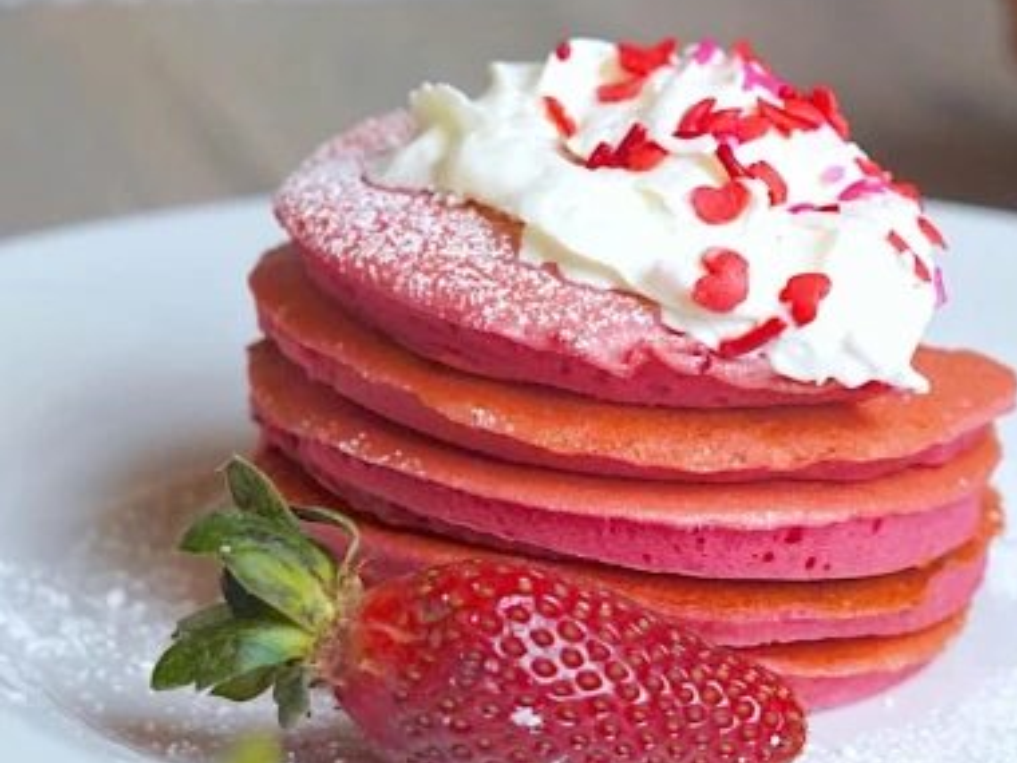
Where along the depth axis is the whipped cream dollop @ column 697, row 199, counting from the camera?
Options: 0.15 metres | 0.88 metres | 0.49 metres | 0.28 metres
0.49 metres
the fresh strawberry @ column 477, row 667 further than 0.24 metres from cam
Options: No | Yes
Yes
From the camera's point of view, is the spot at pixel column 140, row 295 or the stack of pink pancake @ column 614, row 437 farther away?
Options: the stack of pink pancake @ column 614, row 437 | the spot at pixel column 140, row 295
the spot at pixel column 140, row 295
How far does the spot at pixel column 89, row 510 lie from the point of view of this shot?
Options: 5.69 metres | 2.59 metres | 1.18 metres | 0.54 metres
0.54 metres
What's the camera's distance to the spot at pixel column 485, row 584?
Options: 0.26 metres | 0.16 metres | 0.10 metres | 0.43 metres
0.43 metres
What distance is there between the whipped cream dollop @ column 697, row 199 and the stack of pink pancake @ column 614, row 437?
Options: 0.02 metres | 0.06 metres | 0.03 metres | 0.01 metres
0.03 metres
